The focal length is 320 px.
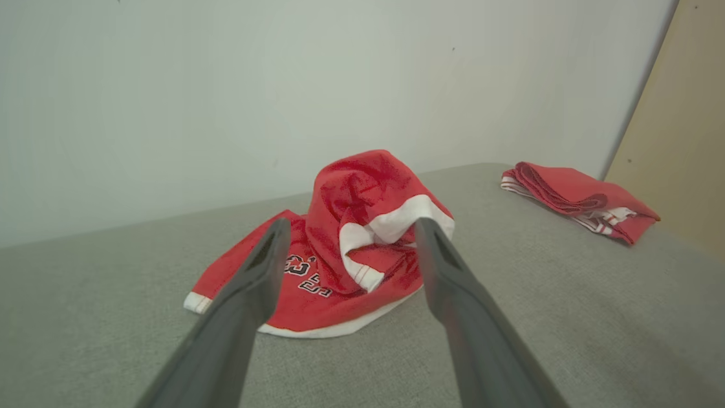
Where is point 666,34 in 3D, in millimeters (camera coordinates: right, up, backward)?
(976, 545, -999)

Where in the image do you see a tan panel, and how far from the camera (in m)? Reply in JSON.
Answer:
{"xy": [697, 134], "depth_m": 0.971}

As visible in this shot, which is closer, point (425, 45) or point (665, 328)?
point (665, 328)

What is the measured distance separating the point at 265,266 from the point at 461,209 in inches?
14.95

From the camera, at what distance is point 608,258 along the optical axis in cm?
36.3

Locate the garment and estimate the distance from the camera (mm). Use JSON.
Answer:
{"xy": [348, 246], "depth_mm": 255}

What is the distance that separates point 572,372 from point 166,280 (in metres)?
0.340

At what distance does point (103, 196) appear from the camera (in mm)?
463

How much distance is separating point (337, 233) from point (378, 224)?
38 millimetres

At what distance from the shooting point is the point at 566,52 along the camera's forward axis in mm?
841

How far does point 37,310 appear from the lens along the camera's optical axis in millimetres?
224

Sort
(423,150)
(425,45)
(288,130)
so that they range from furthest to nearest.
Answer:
(423,150), (425,45), (288,130)

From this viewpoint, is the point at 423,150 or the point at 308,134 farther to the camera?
the point at 423,150

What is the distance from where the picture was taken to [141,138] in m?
0.460

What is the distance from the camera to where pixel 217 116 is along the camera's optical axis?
1.647ft

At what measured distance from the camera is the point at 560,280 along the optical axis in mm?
317

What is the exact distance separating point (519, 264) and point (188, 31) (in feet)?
1.736

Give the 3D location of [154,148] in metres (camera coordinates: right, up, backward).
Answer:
(-0.326, 0.088, -0.474)

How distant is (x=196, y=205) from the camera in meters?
0.540
